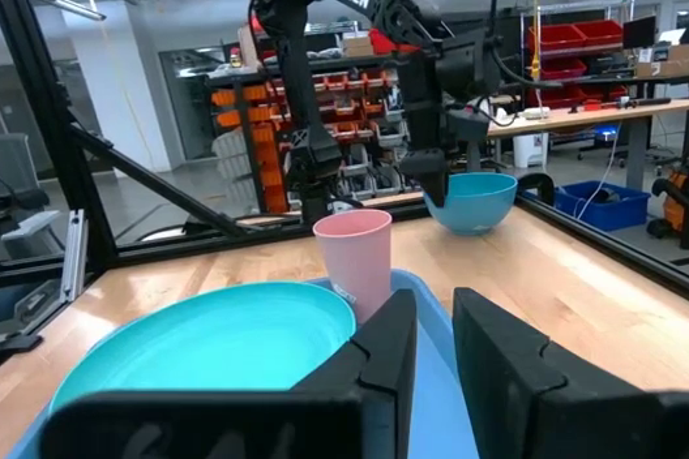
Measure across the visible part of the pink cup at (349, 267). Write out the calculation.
Physical size ~ 6.7 cm
Edges: (328, 275), (389, 255)
Size in the image = sqrt((389 - 328)**2 + (275 - 255)**2) = 64 px
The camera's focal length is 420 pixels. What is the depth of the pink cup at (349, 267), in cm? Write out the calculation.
Distance = focal length * physical size / size in the image = 420 * 6.7 / 64 = 44.0 cm
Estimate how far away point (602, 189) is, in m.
2.850
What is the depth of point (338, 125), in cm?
239.2
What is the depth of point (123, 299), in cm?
59.5
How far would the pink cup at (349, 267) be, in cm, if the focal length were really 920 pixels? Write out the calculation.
Distance = focal length * physical size / size in the image = 920 * 6.7 / 64 = 96.3 cm
